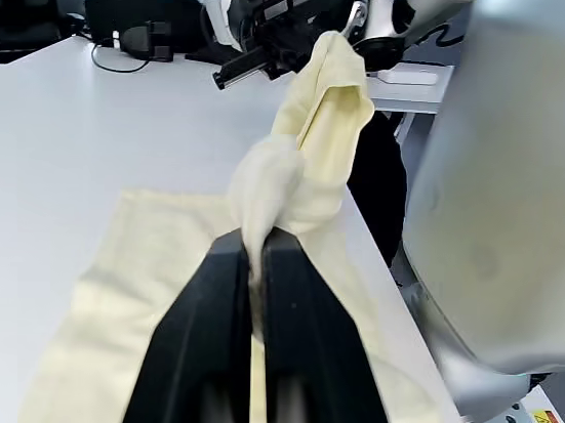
Input: Tell me the distance from the camera to the surface at (2, 273). (Unit: meters)
Output: Approximately 0.265 m
Input: please estimate depth for the surface at (124, 343)
(Unit: meters)
Output: Approximately 0.223 m
Input: Please tell me the depth of the surface at (144, 64) as seen from the camera. (Unit: meters)
Output: Approximately 0.803 m
Input: distance camera the surface at (552, 330)
(Unit: meters)
Output: Approximately 0.181 m
Input: What's the camera's distance to the surface at (340, 316) (meters)?
Output: Approximately 0.061 m
